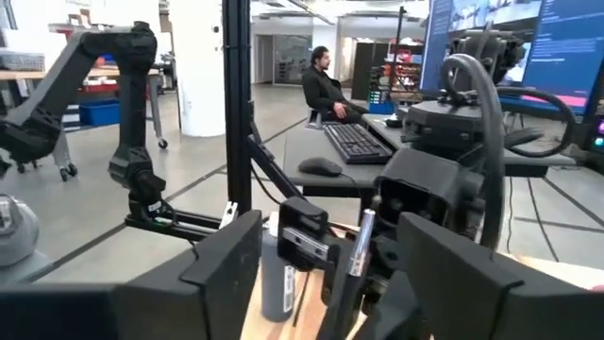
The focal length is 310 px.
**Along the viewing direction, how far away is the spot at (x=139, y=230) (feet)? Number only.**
7

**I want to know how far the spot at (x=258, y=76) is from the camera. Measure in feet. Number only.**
17

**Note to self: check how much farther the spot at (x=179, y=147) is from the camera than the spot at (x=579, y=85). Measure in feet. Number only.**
11

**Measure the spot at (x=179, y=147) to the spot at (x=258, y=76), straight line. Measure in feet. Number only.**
6

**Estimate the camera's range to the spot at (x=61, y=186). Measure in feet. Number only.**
9

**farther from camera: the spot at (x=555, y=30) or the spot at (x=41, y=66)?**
spot at (x=41, y=66)

